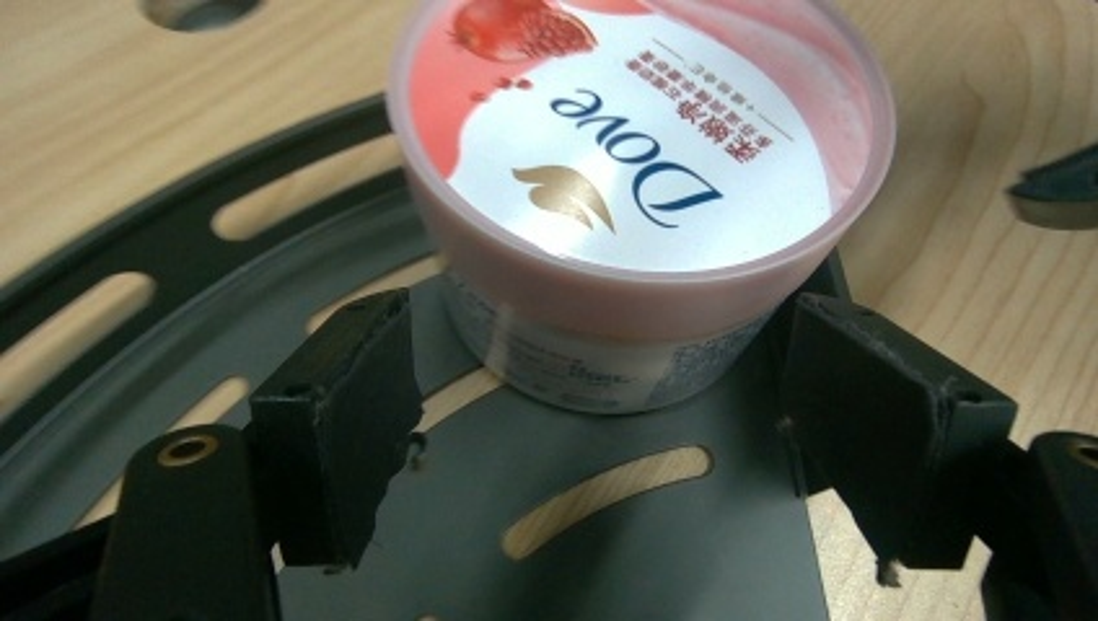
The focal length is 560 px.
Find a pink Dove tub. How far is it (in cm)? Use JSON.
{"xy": [646, 141], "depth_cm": 10.0}
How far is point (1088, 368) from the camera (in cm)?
16.2
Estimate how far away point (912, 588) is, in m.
0.133
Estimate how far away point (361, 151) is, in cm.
18.8
